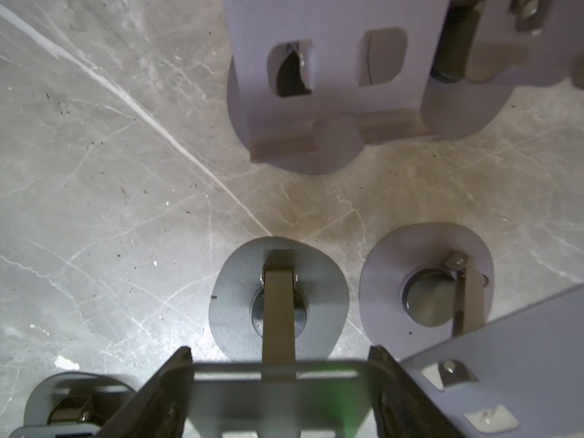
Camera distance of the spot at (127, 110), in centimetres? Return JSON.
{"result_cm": 12.9}
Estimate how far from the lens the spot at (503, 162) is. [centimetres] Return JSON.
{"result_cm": 14.9}
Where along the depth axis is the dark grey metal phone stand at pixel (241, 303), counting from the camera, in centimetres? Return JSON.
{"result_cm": 15.0}
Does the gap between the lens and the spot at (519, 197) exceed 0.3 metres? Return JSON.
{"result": false}
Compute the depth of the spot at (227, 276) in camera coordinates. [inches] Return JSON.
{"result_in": 5.8}
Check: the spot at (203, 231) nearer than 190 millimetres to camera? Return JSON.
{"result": true}
